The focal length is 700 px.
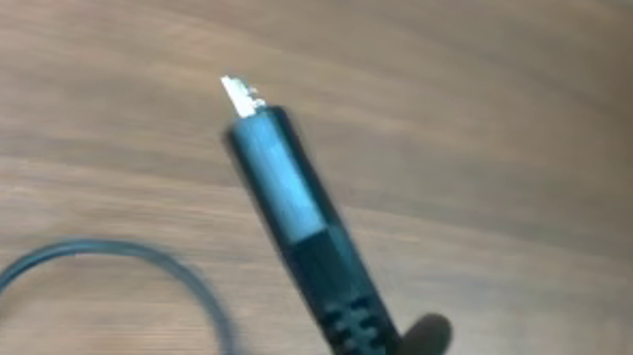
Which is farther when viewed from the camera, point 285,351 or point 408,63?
point 408,63

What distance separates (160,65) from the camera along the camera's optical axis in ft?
1.245

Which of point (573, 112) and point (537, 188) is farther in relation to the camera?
point (573, 112)

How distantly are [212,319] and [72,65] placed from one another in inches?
5.65

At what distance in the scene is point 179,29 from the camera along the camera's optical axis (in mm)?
392

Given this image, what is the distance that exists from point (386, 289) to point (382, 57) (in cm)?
15.3

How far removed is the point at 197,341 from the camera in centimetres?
34.0

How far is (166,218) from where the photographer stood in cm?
35.4

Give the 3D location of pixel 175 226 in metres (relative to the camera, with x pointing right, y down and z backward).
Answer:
(-0.070, 0.025, -0.355)

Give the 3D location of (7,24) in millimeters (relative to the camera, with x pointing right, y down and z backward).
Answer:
(-147, -72, -347)

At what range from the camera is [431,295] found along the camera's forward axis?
1.368 ft

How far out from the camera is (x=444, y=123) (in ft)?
1.531

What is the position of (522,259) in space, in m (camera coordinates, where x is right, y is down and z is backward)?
(0.140, 0.056, -0.464)

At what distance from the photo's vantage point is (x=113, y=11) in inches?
14.81

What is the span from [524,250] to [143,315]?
26.1 cm

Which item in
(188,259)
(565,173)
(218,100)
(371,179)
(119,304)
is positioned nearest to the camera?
(119,304)

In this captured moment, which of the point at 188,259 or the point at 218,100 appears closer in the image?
the point at 188,259

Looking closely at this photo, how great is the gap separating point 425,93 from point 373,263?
0.129 metres

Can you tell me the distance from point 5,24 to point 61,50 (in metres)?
0.027

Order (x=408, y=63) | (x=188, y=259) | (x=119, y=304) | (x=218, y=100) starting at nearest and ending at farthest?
(x=119, y=304), (x=188, y=259), (x=218, y=100), (x=408, y=63)

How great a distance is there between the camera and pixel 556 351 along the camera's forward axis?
17.86 inches

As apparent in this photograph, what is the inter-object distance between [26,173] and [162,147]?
67 mm

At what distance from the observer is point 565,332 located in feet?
1.516
